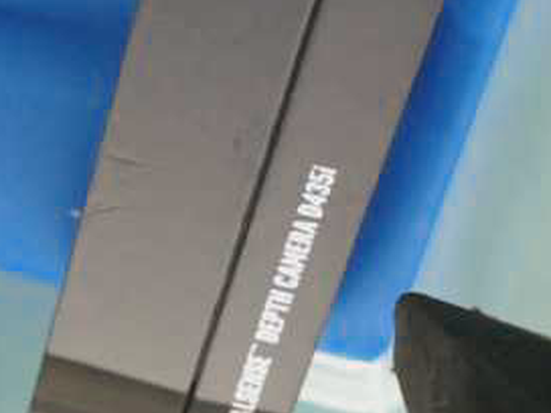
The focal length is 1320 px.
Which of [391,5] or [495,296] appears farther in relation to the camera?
[495,296]

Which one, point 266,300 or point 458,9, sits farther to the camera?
point 458,9

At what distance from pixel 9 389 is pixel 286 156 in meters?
0.132

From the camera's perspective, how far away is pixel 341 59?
0.240 m

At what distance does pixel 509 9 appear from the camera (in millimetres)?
322

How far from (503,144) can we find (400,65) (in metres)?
0.086

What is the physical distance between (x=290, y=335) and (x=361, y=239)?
0.089 m

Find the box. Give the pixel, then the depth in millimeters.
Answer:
[225, 150], 246 millimeters

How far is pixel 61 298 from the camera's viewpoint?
257 mm

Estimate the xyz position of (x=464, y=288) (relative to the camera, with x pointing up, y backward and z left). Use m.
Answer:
(-0.020, -0.325, -0.046)

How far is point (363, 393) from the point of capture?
37.4cm

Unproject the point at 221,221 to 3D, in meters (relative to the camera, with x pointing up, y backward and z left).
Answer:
(-0.003, -0.250, 0.010)

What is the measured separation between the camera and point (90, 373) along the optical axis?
0.861 feet

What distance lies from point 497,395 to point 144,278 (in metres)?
0.142

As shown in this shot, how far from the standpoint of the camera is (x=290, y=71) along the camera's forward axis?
241mm

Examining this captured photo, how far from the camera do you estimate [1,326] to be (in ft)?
1.169

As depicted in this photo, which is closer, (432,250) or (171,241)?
(171,241)

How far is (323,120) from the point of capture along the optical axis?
0.799 feet
